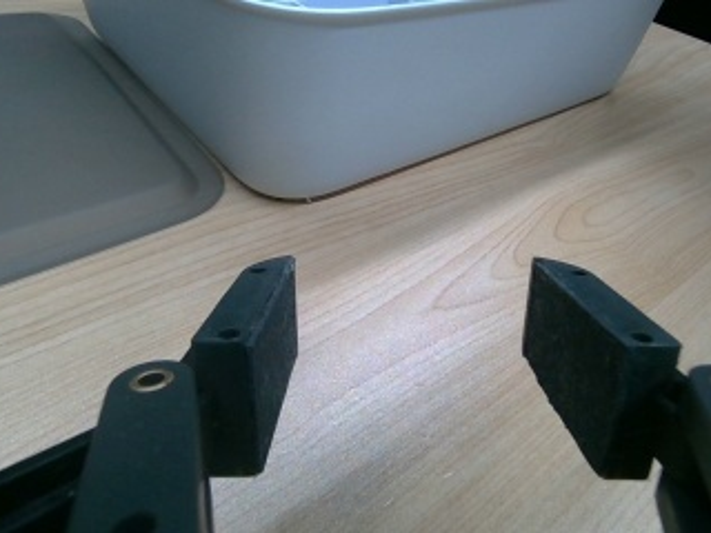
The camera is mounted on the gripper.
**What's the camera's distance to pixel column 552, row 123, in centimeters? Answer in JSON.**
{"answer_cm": 29.2}

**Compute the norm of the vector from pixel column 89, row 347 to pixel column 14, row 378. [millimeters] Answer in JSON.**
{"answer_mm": 20}

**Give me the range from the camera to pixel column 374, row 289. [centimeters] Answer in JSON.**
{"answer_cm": 17.6}

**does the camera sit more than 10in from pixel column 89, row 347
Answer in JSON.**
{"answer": false}

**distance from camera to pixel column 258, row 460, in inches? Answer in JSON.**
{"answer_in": 3.0}

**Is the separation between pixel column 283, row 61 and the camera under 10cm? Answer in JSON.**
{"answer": false}

